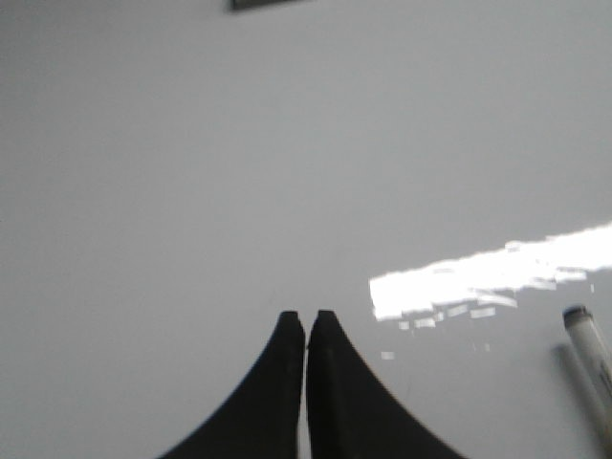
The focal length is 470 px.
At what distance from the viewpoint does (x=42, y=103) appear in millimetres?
475

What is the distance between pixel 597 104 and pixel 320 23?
0.267 m

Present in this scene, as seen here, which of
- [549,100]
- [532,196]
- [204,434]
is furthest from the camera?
[549,100]

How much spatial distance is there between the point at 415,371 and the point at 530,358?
0.063 metres

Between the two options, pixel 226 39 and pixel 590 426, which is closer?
pixel 590 426

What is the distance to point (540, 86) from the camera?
1.305ft

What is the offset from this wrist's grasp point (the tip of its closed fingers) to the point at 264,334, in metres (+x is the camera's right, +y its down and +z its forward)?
(-0.026, 0.045, 0.182)

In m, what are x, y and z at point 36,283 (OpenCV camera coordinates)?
(-0.198, 0.054, 0.349)

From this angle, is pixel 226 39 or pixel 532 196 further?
pixel 226 39

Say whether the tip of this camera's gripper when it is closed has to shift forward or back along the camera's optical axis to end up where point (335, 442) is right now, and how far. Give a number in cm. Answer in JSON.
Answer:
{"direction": "back", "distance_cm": 5.0}

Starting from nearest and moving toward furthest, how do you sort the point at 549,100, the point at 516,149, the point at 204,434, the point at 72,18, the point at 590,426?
1. the point at 204,434
2. the point at 590,426
3. the point at 516,149
4. the point at 549,100
5. the point at 72,18

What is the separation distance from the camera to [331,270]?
0.319 m

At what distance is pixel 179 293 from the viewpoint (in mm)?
326

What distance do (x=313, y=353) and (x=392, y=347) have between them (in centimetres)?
19.8

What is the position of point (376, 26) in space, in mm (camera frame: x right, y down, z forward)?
(70, -184, 475)

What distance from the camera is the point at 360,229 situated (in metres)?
0.335

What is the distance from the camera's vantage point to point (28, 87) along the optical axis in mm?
495

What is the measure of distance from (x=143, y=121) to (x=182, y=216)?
125mm

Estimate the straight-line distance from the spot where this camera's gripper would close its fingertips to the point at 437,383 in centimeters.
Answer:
17.7

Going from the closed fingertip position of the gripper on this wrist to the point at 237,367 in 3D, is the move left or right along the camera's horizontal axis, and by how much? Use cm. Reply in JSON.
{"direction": "left", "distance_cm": 4.2}

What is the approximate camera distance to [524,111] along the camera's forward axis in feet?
1.255

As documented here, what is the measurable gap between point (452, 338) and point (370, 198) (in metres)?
0.117

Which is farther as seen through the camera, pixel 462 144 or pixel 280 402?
pixel 462 144

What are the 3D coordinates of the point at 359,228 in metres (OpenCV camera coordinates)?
(0.038, 0.013, 0.336)

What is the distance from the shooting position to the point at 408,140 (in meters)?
0.380

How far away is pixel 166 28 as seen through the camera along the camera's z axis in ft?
1.732

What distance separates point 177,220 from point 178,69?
0.191 m
